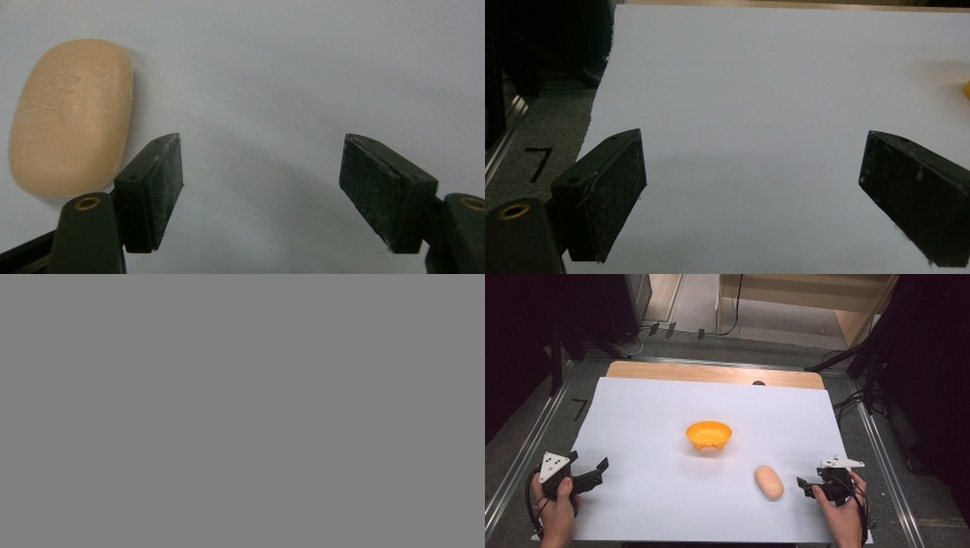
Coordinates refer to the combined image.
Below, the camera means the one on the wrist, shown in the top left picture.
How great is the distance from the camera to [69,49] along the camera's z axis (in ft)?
0.43

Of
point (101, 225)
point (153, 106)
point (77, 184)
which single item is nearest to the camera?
point (101, 225)

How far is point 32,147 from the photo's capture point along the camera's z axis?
0.11 meters

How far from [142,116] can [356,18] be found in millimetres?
150

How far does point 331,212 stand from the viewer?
120 millimetres

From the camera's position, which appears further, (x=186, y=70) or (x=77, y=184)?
(x=186, y=70)

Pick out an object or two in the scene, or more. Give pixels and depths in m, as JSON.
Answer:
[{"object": "soap bar", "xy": [71, 115], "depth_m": 0.117}]

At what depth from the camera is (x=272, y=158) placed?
0.432ft

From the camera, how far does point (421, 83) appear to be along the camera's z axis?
0.469 ft

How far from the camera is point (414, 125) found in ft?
0.44

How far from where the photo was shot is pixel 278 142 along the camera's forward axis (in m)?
0.14

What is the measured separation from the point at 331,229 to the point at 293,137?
0.05 m

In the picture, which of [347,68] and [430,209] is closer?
[430,209]

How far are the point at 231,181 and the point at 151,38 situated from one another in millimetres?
111

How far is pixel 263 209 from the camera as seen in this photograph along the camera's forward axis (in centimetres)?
12.3

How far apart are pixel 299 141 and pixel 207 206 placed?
59mm

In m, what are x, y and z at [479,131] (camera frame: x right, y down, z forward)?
(0.126, -0.003, 0.131)

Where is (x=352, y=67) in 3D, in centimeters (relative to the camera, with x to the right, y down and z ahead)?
(6.7, -4.1, 14.9)
